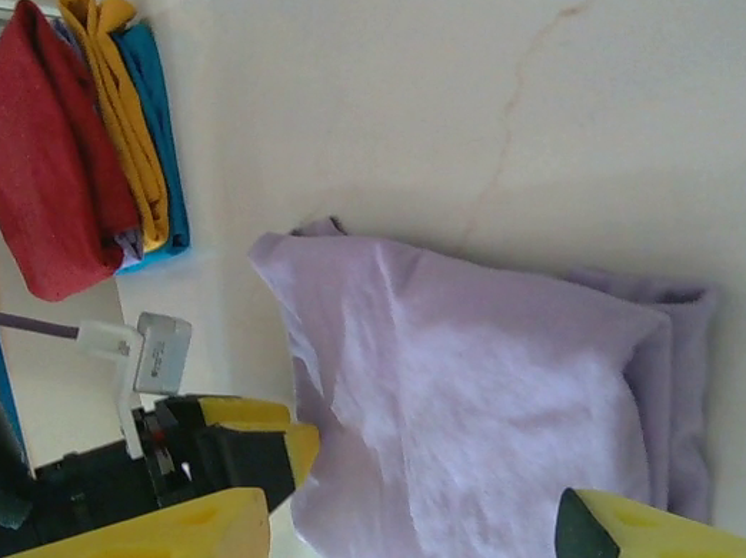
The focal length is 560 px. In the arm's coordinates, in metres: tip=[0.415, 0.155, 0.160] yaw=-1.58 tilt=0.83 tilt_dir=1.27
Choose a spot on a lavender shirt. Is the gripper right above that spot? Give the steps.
Lavender shirt: at (480, 430)
Spot straight below the gripper: (715, 348)
Gap right in the image ≈ -0.073 m
Gap up in the image ≈ -0.046 m
Image right, in the arm's axes = (cos(yaw), sin(yaw)) = (cos(-1.58), sin(-1.58)) = (-0.009, -1.000)
Image up, in the arm's axes = (-sin(yaw), cos(yaw)) = (1.000, -0.009)
Move = gap right × image right + gap up × image up = -0.073 × (-0.009, -1.000) + (-0.046) × (1.000, -0.009) = (-0.045, 0.073) m
Goal = tip + move = (0.415, 0.155) + (-0.045, 0.073) = (0.370, 0.228) m
Distance to move = √((-0.045)² + 0.073²) = 0.086 m
Lined up (within 0.02 m)? 0.086 ≥ 0.02, so no
